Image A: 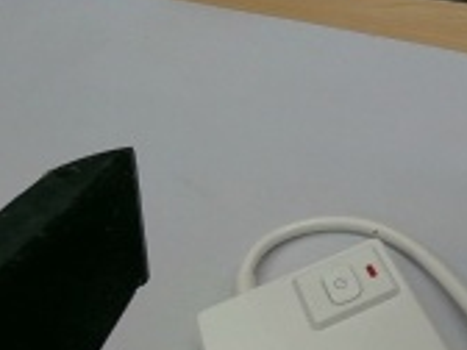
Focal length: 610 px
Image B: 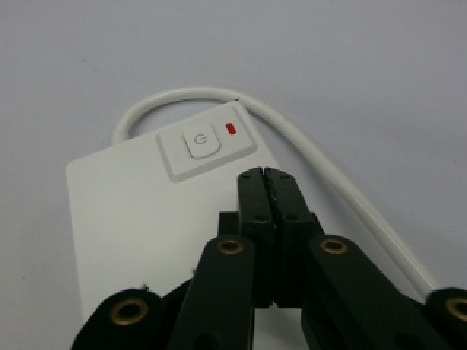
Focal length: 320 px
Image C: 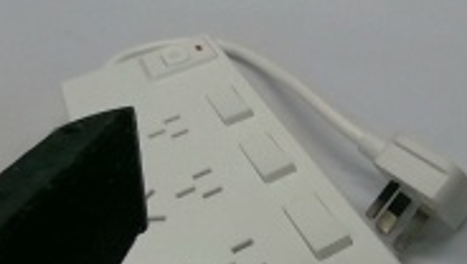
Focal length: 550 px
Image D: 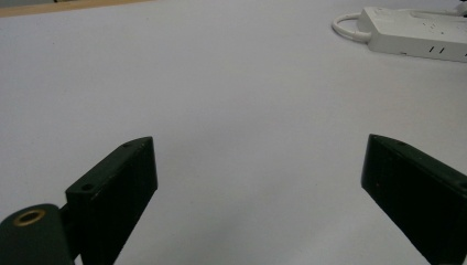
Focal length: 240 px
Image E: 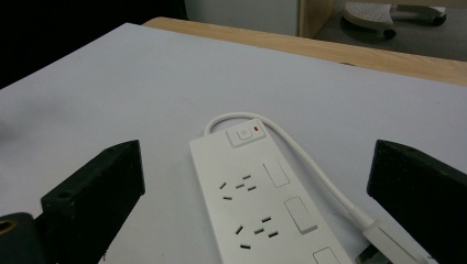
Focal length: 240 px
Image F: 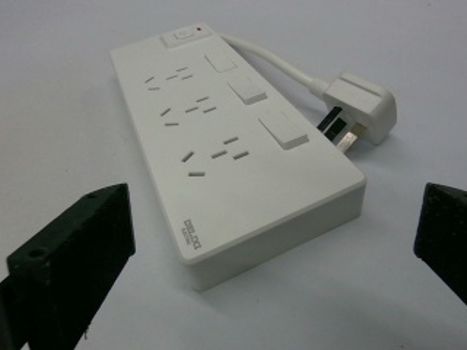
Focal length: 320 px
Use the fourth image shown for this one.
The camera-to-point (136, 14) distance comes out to 33.5 cm.
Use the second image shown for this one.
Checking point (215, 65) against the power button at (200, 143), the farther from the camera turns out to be point (215, 65).
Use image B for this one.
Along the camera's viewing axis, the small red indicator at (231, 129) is 13.7 cm out.
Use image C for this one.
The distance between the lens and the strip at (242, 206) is 21.5 cm.
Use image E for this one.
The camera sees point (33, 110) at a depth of 40.1 cm.
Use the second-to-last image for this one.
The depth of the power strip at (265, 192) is 20.8 cm.
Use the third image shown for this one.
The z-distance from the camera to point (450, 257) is 20.5 cm.
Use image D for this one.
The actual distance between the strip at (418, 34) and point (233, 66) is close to 23.8 cm.
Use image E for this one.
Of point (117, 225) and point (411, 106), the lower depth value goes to point (117, 225).
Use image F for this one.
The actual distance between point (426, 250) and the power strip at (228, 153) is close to 9.4 cm.
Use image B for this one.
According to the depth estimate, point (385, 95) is 17.3 cm from the camera.
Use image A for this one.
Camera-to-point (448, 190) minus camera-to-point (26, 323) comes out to 22.9 cm.
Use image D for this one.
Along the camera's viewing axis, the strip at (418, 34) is 29.4 cm out.
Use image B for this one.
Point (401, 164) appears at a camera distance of 14.8 cm.
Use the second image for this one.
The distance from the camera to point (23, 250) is 14.6 cm.
